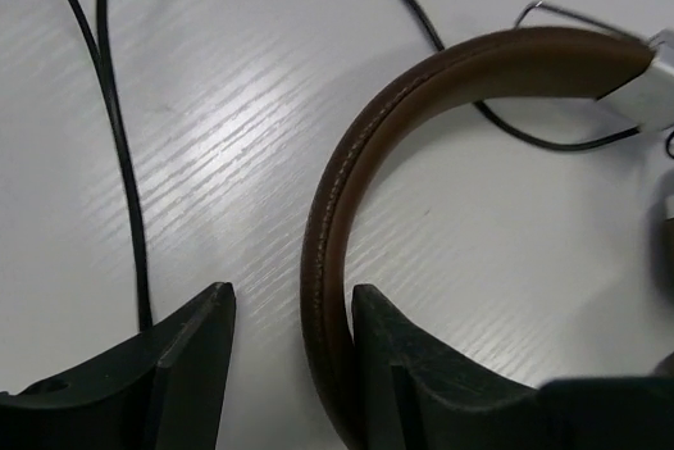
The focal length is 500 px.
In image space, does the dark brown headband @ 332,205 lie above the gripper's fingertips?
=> yes
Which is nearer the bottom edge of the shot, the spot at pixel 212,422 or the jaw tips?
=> the spot at pixel 212,422
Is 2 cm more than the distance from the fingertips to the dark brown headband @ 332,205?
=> no
